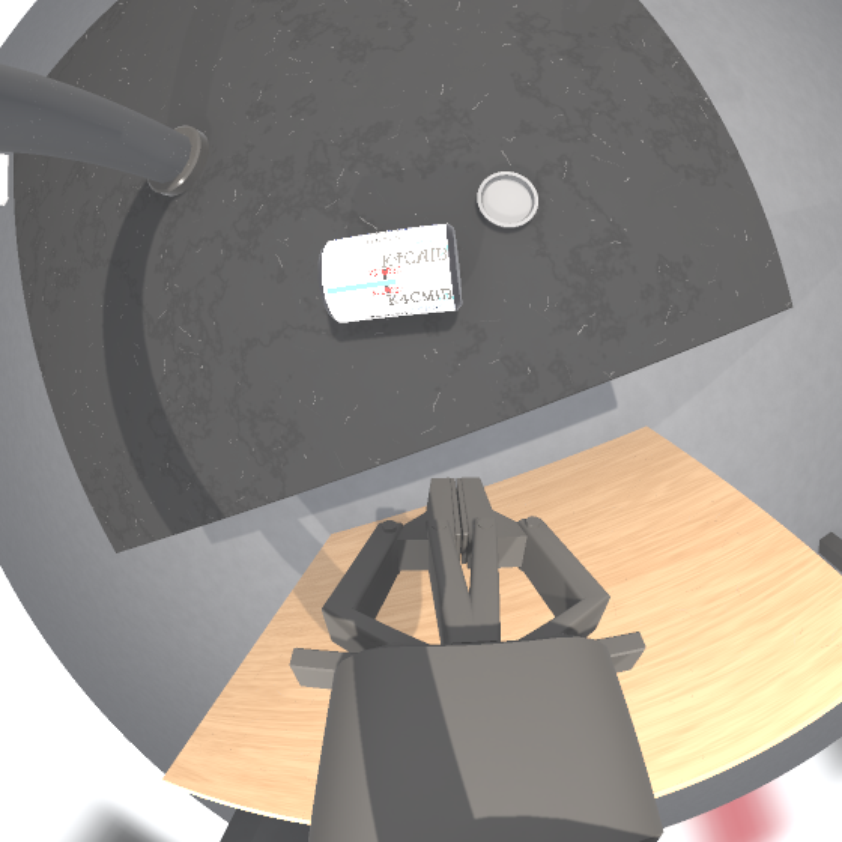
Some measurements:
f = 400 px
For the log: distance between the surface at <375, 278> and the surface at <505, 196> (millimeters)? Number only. 154
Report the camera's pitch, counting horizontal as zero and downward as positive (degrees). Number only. 74
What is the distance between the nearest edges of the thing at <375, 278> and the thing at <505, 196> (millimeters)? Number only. 36
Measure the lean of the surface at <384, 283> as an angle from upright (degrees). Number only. 71
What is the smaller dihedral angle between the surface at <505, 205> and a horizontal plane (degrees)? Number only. 0
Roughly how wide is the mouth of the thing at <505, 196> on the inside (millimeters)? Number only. 49
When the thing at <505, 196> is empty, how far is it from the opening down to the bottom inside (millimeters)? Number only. 8
